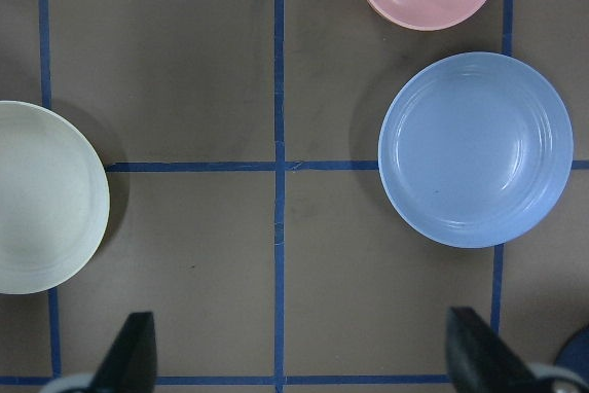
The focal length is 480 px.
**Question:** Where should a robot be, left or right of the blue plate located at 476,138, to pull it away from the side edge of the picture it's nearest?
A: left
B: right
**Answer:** A

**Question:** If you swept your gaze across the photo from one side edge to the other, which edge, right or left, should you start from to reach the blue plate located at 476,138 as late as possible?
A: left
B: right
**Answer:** A

